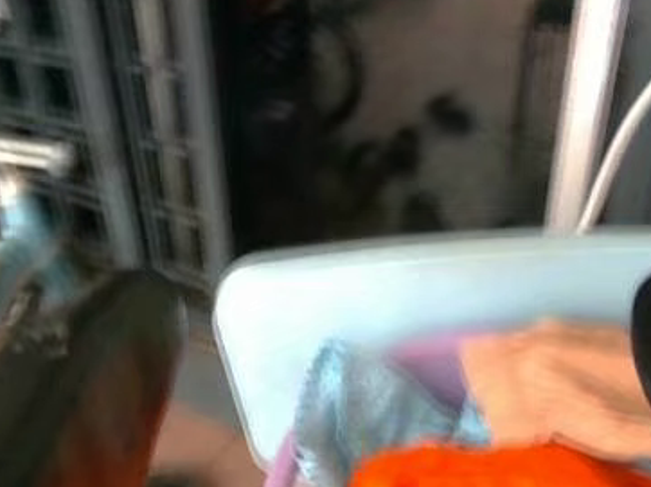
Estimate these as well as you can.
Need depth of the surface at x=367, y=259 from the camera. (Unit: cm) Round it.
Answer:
Approximately 57cm
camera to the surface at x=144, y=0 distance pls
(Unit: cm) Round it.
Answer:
Approximately 116cm
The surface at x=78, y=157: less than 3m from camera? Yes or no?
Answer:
Yes
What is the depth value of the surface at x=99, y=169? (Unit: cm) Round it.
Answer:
Approximately 131cm
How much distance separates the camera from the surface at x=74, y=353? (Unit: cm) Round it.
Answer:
Approximately 7cm
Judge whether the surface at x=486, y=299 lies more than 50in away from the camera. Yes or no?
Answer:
No
